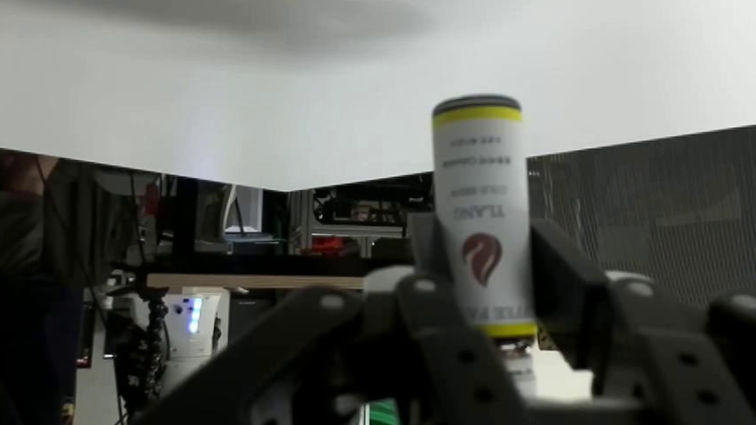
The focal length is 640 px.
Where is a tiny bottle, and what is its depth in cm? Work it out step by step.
Pixel: (482, 209)
Edge pixels: (445, 248), (529, 243)
Apparent span = sqrt((529 - 445)^2 + (248 - 243)^2) = 84 px
Actual span ≈ 2.0 cm
Depth = focal length * actual span / apparent span = 640 * 2.0 / 84 = 15.2 cm
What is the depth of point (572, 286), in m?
0.140
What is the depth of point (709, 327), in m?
0.120
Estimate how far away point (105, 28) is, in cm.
19.8
